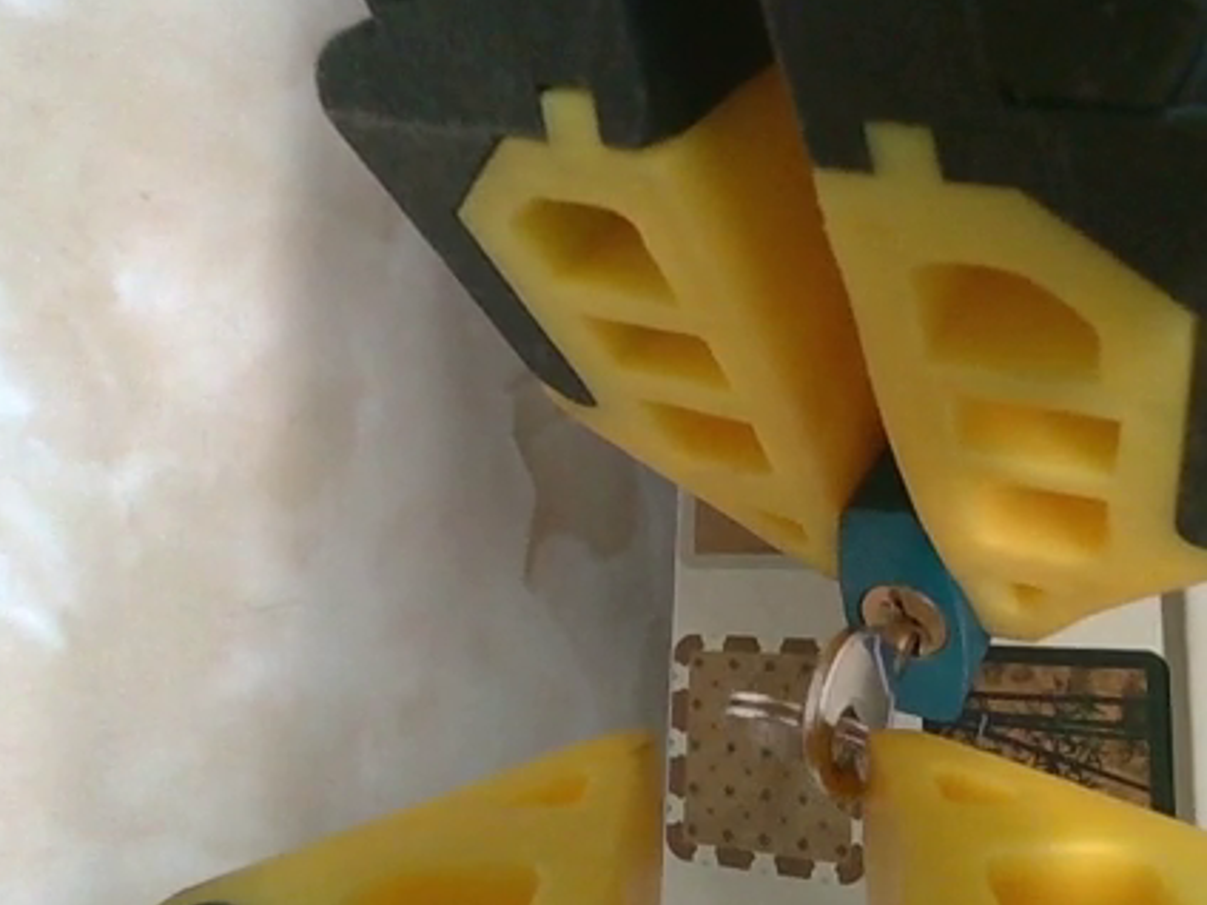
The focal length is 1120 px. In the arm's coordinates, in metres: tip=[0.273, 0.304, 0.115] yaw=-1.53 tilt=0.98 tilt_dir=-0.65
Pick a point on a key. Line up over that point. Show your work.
Key: at (844, 701)
Where the gripper would land: (280, 722)
Gap right in the picture ≈ 0.009 m
Gap up in the picture ≈ 0.007 m
Picture right, in the arm's axes = (cos(yaw), sin(yaw)) = (cos(-1.53), sin(-1.53)) = (0.041, -0.999)
Picture up, in the arm's axes = (-sin(yaw), cos(yaw)) = (0.999, 0.041)
Move = gap right · picture right + gap up · picture up = 0.009 · (0.041, -0.999) + 0.007 · (0.999, 0.041) = (0.007, -0.009) m
Target = tip + move = (0.273, 0.304) + (0.007, -0.009) = (0.280, 0.295) m
Distance to move = √(0.007² + (-0.009)²) = 0.011 m
Lined up already (within 0.02 m)? 0.011 < 0.02, so yes
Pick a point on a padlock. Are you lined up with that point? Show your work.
Padlock: at (940, 610)
Where the gripper would land: (280, 722)
Gap right in the picture ≈ 0.011 m
Gap up in the picture ≈ 0.015 m
Picture right, in the arm's axes = (cos(yaw), sin(yaw)) = (cos(-1.53), sin(-1.53)) = (0.041, -0.999)
Picture up, in the arm's axes = (-sin(yaw), cos(yaw)) = (0.999, 0.041)
Move = gap right · picture right + gap up · picture up = 0.011 · (0.041, -0.999) + 0.015 · (0.999, 0.041) = (0.015, -0.010) m
Target = tip + move = (0.273, 0.304) + (0.015, -0.010) = (0.288, 0.294) m
Distance to move = √(0.015² + (-0.010)²) = 0.018 m
Lined up (within 0.02 m)? 0.018 < 0.02, so yes
